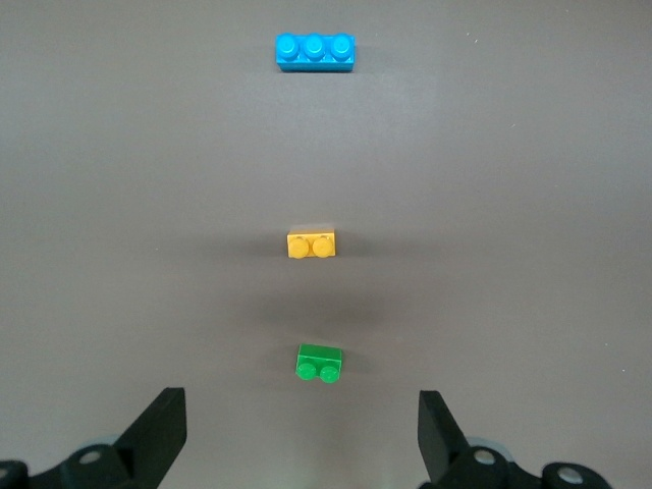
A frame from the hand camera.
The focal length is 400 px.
Query: Cropping in from just one edge, from which edge, top or bottom, would the yellow block at 313,241 survive longer than the blue brick at 311,51?
Result: top
Query: In top-left-origin pixel coordinates, is the y of the blue brick at 311,51 minus the y of the green brick at 318,361 positive or negative?
Result: negative
Query: Scanning this photo from bottom to top, which of the green brick at 318,361 or the yellow block at 313,241 do you reach last?
Result: the yellow block
